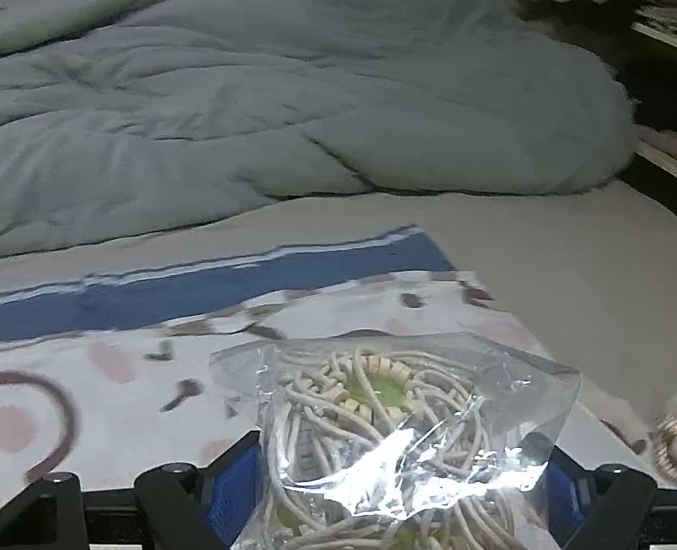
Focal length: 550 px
farther from camera: the point at [328, 486] or the point at [96, 468]?
the point at [96, 468]
farther from camera: the point at [603, 411] or the point at [187, 2]?
the point at [187, 2]
farther from camera: the point at [346, 500] or the point at [122, 403]?
the point at [122, 403]
Depth to the point at [111, 8], please.
77.8cm
